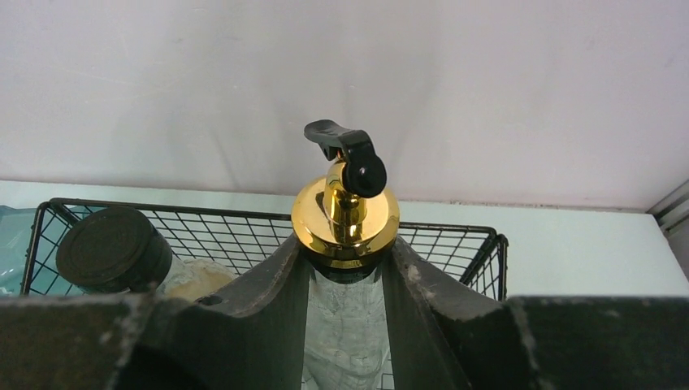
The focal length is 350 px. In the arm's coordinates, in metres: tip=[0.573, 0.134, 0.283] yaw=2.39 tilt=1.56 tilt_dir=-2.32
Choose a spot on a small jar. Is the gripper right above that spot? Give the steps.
Small jar: pixel (115, 257)
Spot straight below the gripper: (346, 236)
Error right in the image ≈ -0.079 m
Error up in the image ≈ -0.023 m
Image right, in the arm's axes = (cos(yaw), sin(yaw)) = (cos(2.39), sin(2.39)) = (-0.731, 0.683)
Image up, in the arm's axes = (-sin(yaw), cos(yaw)) = (-0.683, -0.731)
Move = error right · image right + error up · image up = -0.079 · (-0.731, 0.683) + (-0.023) · (-0.683, -0.731) = (0.073, -0.037) m
Target = tip + move = (0.573, 0.134) + (0.073, -0.037) = (0.646, 0.097) m
Length of the move = √(0.073² + (-0.037)²) = 0.082 m
Lined up (within 0.02 m)? 0.082 ≥ 0.02, so no
